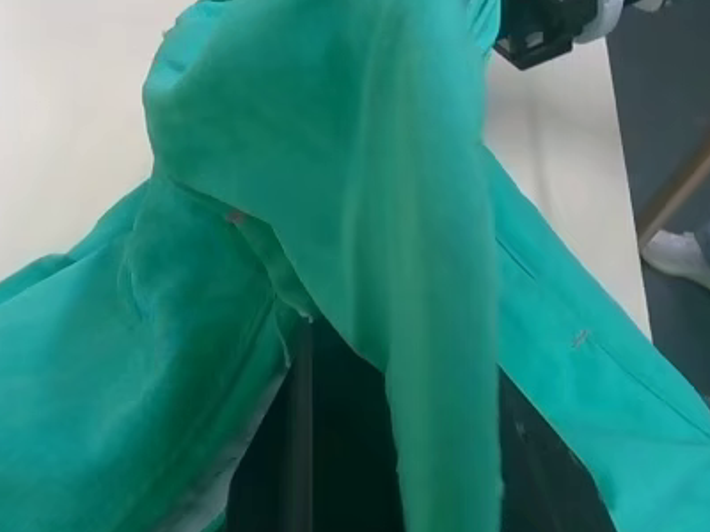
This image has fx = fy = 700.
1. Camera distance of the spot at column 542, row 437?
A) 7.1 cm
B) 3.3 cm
A)
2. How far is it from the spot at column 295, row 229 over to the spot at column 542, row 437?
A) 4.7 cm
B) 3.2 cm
B)
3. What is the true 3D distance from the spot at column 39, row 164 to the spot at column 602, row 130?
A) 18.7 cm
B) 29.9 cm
B)
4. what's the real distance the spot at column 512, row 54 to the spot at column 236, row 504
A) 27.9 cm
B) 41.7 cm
A)
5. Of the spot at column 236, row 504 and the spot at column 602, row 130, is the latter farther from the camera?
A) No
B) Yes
B)
